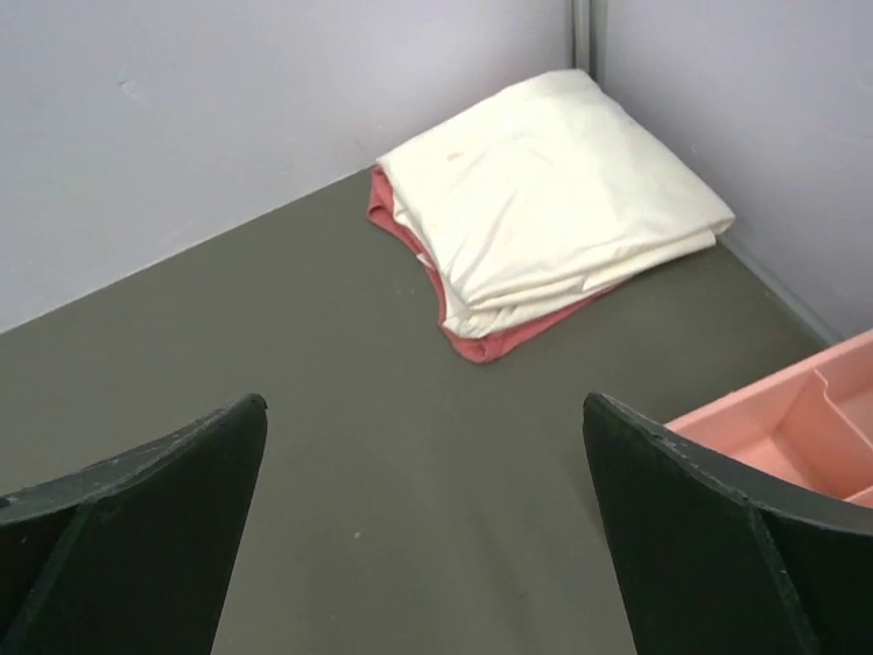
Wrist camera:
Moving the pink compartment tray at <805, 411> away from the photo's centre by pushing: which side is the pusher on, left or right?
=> left
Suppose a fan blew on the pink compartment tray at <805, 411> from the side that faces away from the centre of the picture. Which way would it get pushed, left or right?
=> left
